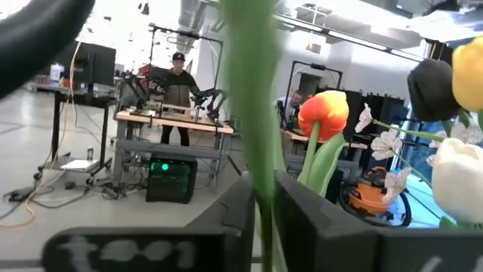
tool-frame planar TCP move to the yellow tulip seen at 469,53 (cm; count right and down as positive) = (12.0, -5.4)
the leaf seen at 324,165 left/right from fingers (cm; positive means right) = 3.7
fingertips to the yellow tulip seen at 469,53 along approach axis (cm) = 5.2
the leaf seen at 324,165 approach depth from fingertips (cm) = 3.2
